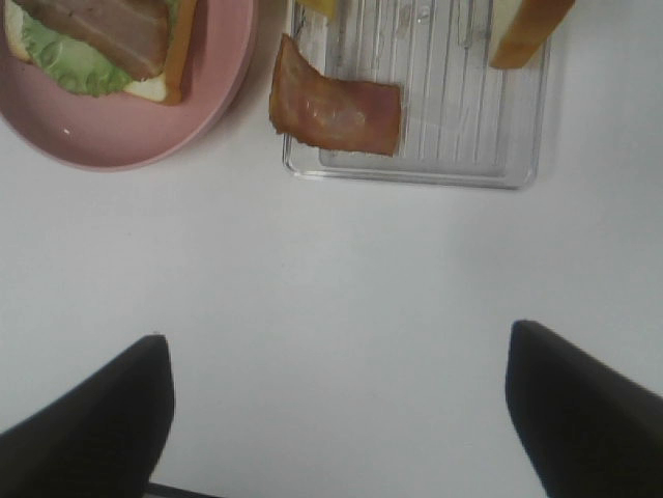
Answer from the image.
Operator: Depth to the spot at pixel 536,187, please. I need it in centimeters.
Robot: approximately 29.9 centimeters
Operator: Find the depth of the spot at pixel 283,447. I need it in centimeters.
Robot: approximately 34.7 centimeters
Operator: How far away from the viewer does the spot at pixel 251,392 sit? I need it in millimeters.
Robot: approximately 349 millimeters
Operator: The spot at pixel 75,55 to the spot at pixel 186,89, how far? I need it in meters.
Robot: approximately 0.069 meters
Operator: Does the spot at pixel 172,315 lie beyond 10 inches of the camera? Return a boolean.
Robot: true
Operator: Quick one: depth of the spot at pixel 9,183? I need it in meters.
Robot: approximately 0.379 meters
